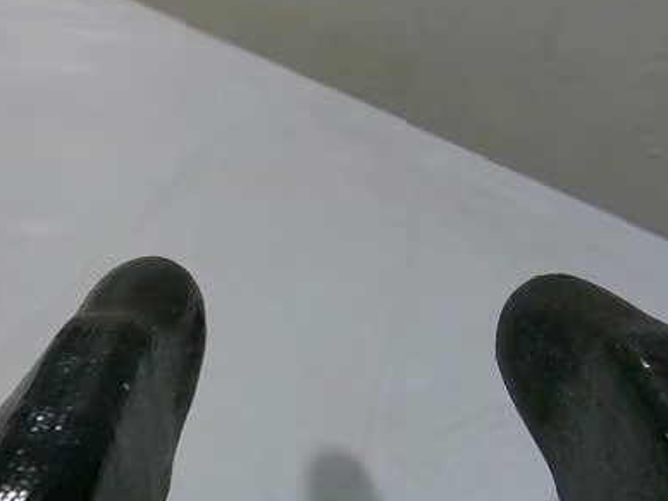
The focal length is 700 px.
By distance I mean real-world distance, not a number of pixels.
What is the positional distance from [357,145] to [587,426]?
34.6 cm

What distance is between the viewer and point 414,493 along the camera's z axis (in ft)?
0.611

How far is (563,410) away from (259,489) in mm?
112

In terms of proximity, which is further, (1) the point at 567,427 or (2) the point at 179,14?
(2) the point at 179,14

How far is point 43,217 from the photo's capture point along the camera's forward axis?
0.981ft

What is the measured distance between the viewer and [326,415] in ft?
0.683

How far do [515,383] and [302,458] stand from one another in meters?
0.103

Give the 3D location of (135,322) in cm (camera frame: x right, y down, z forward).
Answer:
(-2.2, 0.8, 7.8)

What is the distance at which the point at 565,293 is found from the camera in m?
0.094

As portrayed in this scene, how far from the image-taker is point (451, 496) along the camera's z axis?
7.36 inches

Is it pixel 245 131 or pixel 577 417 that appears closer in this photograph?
pixel 577 417

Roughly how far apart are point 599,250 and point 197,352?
0.267 m

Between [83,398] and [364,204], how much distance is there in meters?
0.285

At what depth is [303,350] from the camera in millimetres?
235

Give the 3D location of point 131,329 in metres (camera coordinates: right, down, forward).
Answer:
(-0.022, 0.009, 0.076)

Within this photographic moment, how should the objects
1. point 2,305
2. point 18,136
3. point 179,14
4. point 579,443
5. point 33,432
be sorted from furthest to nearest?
point 179,14 > point 18,136 > point 2,305 > point 579,443 > point 33,432

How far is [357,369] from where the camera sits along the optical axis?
0.750 ft

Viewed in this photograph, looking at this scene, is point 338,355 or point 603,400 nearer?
point 603,400

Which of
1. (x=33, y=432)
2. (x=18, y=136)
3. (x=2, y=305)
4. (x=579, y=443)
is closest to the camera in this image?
(x=33, y=432)

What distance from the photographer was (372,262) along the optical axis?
0.294 meters

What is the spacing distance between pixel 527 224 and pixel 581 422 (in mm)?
270

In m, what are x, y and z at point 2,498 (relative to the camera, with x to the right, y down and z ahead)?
(-0.027, 0.021, 0.057)

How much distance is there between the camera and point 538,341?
0.312 feet
